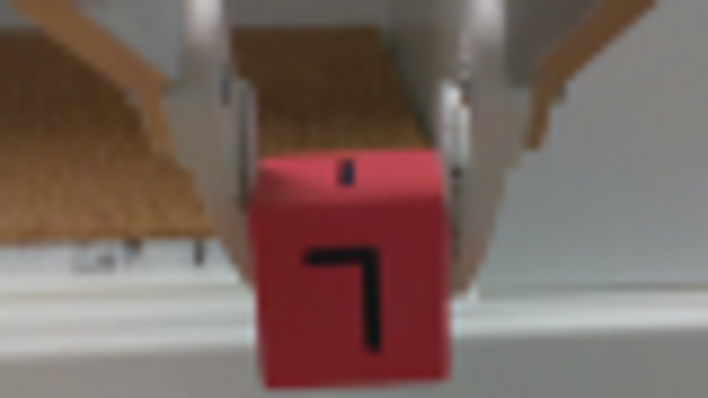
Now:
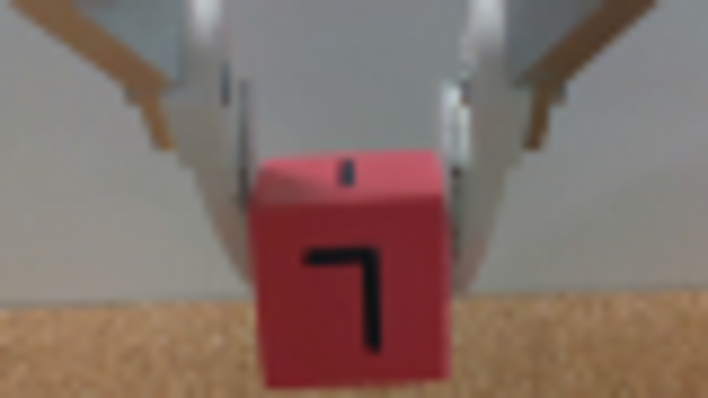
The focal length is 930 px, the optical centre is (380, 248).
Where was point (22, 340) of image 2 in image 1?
out of view
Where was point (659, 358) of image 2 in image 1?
out of view
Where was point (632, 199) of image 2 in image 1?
out of view
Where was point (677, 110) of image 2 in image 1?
out of view
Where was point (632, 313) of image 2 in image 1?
out of view
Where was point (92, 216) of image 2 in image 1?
out of view
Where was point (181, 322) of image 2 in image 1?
out of view
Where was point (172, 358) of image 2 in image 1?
out of view
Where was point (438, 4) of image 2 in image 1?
out of view
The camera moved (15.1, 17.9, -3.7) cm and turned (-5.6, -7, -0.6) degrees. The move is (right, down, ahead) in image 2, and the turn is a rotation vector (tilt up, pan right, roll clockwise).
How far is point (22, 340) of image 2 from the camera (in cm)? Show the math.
Match in image 1: out of view, so can't triangulate
Estimated depth ≈ 39.5 cm
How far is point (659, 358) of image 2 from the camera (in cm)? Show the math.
Match in image 1: out of view, so can't triangulate
Estimated depth ≈ 36.4 cm
